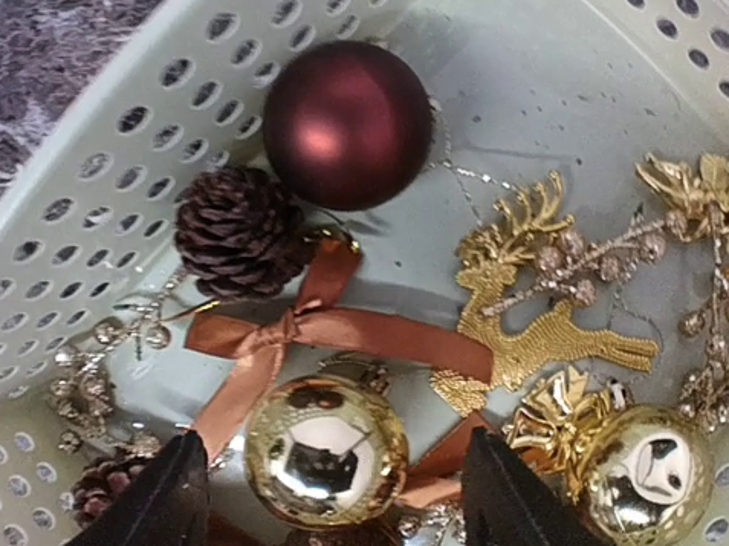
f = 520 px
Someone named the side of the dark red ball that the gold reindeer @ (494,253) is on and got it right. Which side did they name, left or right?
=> right
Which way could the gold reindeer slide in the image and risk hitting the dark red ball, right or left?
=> left
